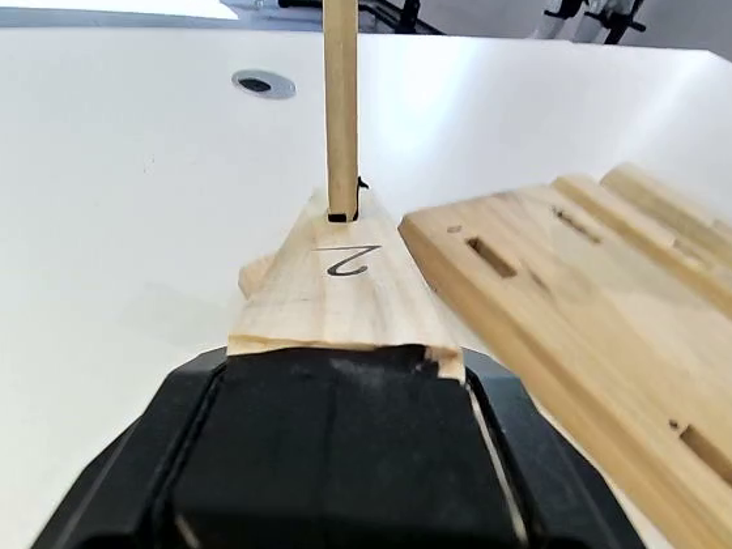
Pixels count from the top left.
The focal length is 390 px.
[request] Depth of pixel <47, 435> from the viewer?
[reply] Around 13.0 centimetres.
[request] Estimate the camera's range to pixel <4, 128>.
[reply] 24.3 centimetres.
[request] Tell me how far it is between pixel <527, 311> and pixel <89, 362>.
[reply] Estimated: 19.9 centimetres.
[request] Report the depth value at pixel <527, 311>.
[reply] 20.3 centimetres from the camera.
